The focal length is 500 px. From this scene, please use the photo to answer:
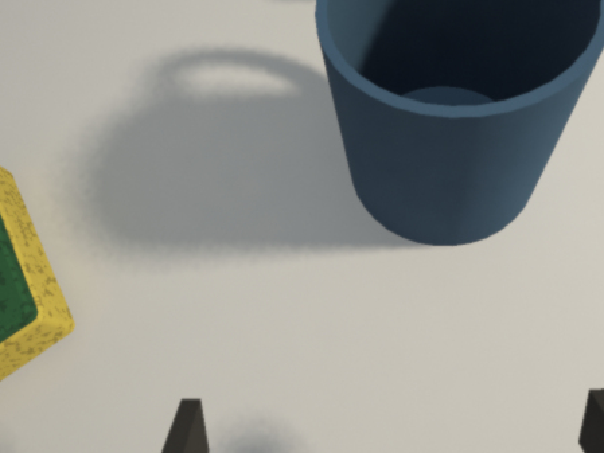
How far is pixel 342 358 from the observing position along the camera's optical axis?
169 mm

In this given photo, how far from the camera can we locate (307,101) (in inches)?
8.32

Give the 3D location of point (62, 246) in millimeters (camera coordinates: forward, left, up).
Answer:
(208, 96, -7)

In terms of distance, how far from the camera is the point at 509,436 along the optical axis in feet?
0.49

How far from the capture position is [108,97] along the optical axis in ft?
0.77

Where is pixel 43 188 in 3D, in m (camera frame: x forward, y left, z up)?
(0.221, 0.111, 0.017)

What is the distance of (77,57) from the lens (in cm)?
24.9

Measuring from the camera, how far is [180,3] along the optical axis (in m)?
0.25

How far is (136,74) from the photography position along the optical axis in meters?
0.24

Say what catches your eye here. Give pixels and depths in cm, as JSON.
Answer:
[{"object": "mug", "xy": [456, 43], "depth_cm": 17.2}]

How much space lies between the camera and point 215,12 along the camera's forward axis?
0.24 metres
